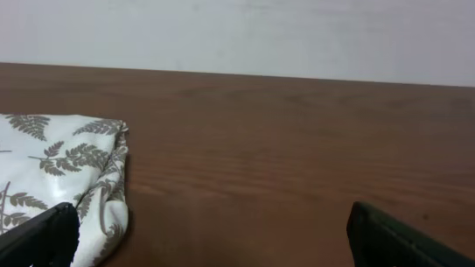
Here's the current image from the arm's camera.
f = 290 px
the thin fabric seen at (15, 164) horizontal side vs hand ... Left
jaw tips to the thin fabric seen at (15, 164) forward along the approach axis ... 14.8 cm
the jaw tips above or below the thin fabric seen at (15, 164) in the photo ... Below
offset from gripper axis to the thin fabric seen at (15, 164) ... Left: 18.2 cm, down: 8.5 cm
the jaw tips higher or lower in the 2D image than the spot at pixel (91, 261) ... Higher
